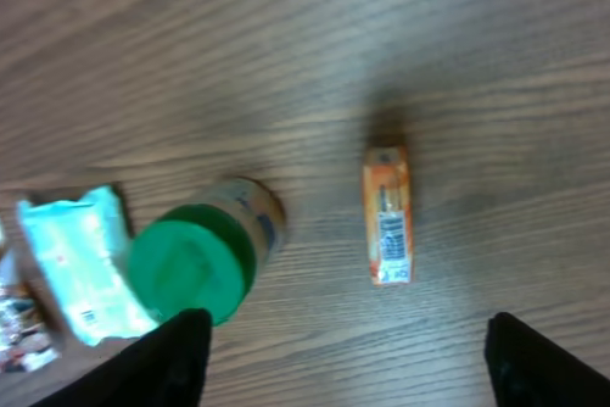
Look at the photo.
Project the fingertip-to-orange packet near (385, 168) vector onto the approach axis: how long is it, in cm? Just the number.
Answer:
12.3
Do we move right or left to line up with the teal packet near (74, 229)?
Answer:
left
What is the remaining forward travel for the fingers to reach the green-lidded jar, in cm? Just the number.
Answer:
9.6
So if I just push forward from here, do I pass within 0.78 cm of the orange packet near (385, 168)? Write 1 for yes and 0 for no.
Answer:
0
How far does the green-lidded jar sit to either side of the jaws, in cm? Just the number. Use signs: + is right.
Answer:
-7.7
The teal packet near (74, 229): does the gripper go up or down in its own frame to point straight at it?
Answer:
down
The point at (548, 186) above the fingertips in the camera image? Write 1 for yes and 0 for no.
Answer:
1
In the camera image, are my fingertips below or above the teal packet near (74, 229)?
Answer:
below
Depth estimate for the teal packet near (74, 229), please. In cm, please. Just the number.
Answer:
27.5
